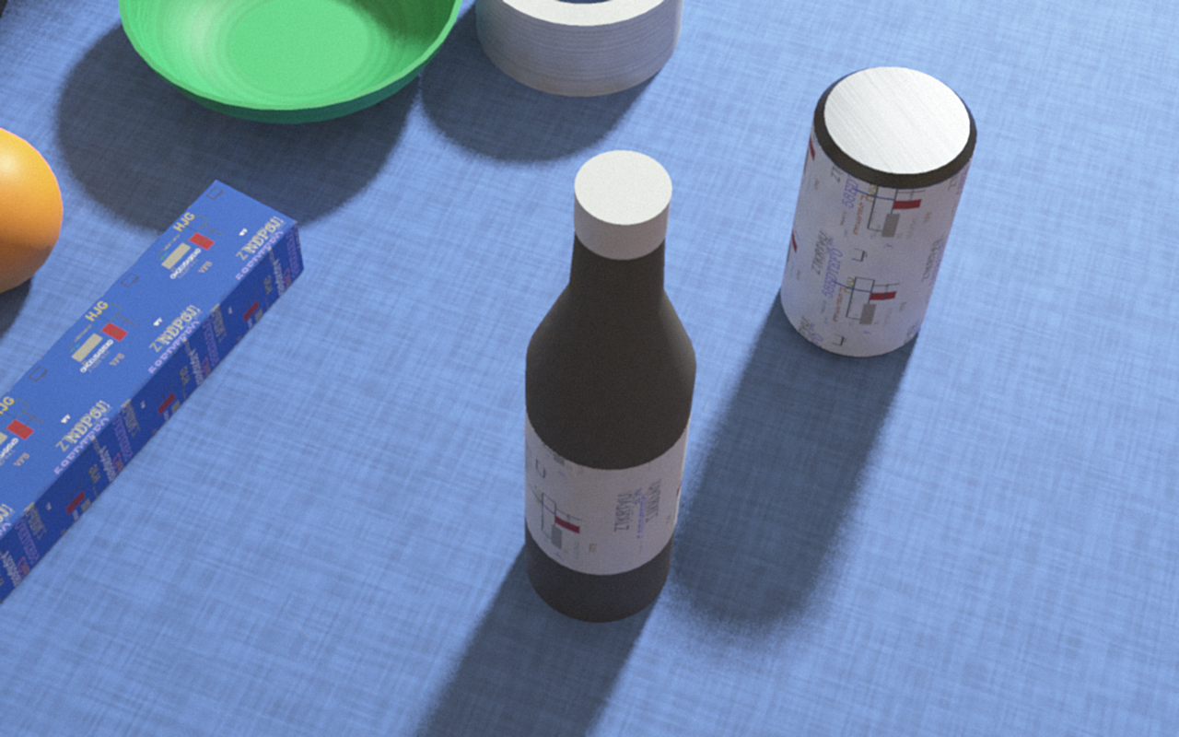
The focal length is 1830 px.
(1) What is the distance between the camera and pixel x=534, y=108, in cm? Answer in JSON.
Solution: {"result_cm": 89.6}
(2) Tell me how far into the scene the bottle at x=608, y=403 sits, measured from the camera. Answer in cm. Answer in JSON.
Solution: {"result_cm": 61.4}
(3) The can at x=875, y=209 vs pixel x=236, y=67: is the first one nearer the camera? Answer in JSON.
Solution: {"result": true}
